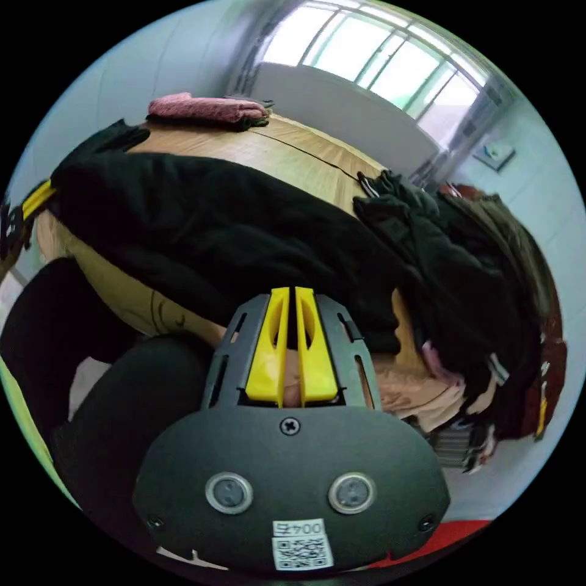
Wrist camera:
### distance camera the point at 395,160
[a] 1452 mm [b] 796 mm
a

### If I'm looking through this camera, how far away is the point at 403,190?
[a] 834 mm [b] 461 mm
b

### Range to the point at 271,148?
[a] 134 mm [b] 315 mm [c] 206 mm [d] 482 mm
d

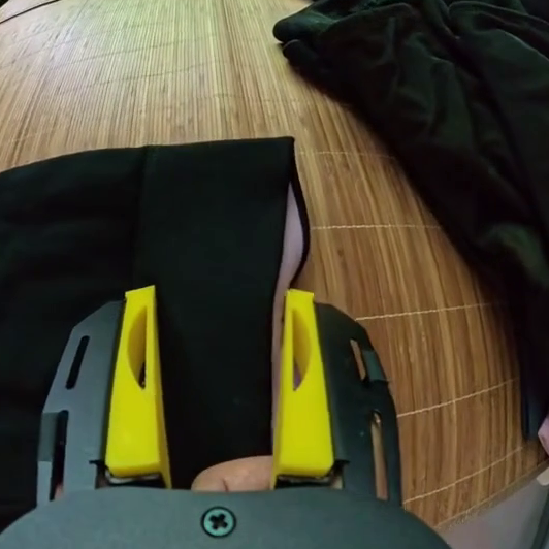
### distance camera the point at 411,281
[a] 203 mm [b] 108 mm
a

### If I'm looking through this camera, how far away is the point at 418,125?
[a] 127 mm [b] 82 mm [c] 53 mm [d] 195 mm
d

### Range to the point at 57,317?
[a] 1476 mm [b] 672 mm [c] 306 mm [d] 139 mm
d

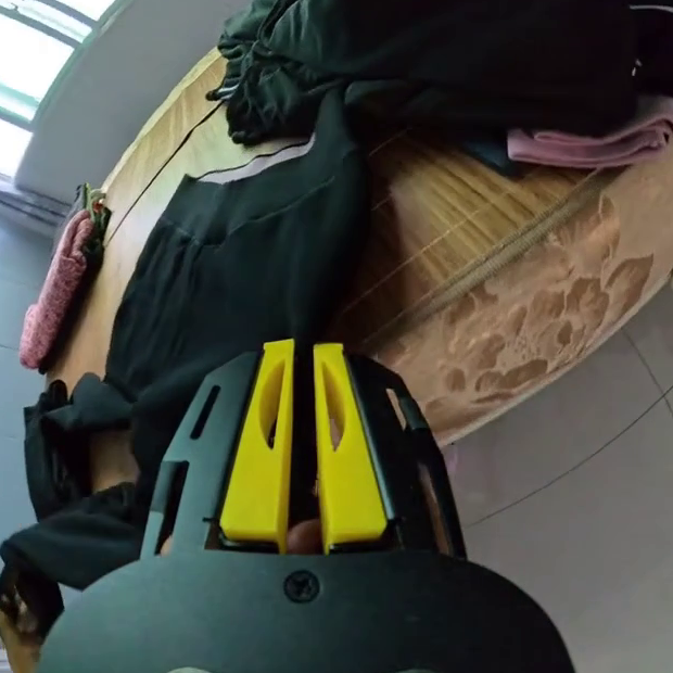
### distance camera the point at 46,370
[a] 255 mm [b] 811 mm [c] 143 mm [d] 455 mm
b

### If I'm looking through this camera, how far away is the point at 279,137?
[a] 386 mm [b] 181 mm
a

### Range to the point at 369,113?
[a] 240 mm [b] 118 mm [c] 29 mm [d] 58 mm
a

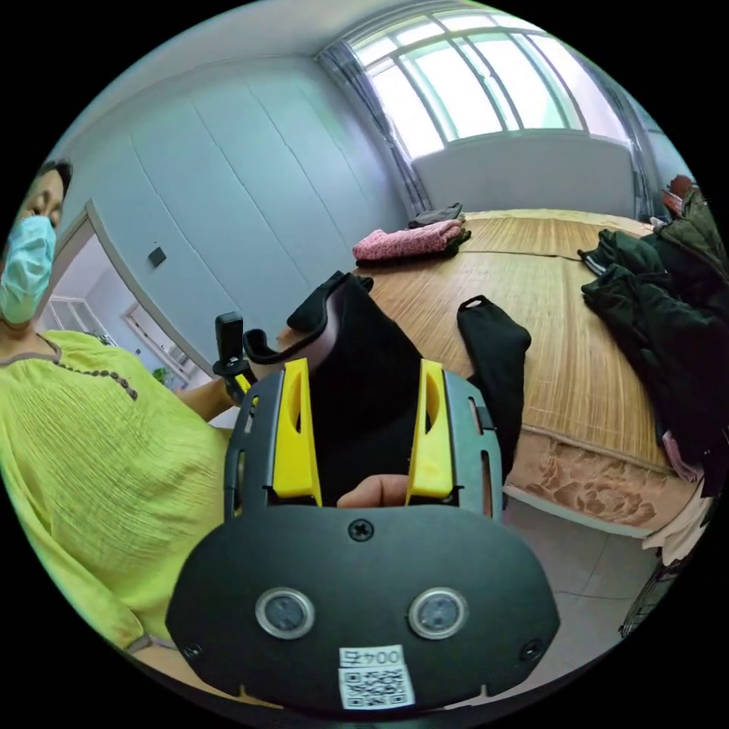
### distance camera the point at 323,215
[a] 1572 mm [b] 810 mm
a

### If I'm looking through this camera, how far away is the point at 213,294?
[a] 621 mm [b] 169 mm [c] 1192 mm [d] 324 mm
c

### Range to the point at 534,426?
[a] 176 mm [b] 286 mm [c] 464 mm [d] 109 mm
b

